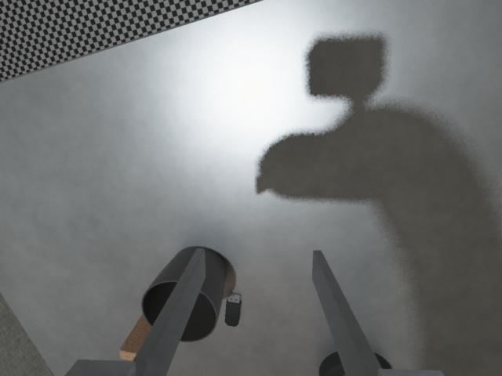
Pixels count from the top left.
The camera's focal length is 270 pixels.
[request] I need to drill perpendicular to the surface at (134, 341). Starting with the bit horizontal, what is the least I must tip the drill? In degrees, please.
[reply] 0
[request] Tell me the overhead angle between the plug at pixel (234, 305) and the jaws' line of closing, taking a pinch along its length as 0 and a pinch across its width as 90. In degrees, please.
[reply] 84
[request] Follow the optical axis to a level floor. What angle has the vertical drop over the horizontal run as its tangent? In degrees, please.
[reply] 68
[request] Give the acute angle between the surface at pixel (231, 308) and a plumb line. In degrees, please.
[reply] 89
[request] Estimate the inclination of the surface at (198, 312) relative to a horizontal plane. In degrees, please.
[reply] 85
